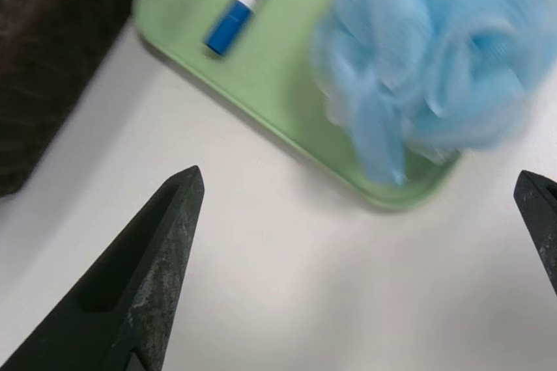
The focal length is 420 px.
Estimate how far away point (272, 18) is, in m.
0.302
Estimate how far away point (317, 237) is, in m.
0.278
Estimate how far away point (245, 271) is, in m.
0.285
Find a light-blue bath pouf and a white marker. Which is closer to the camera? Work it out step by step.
Light-blue bath pouf: pixel (441, 57), depth ≈ 17.1 cm
White marker: pixel (245, 4), depth ≈ 29.1 cm
Depths: 17.1 < 29.1
Closer to the camera: light-blue bath pouf
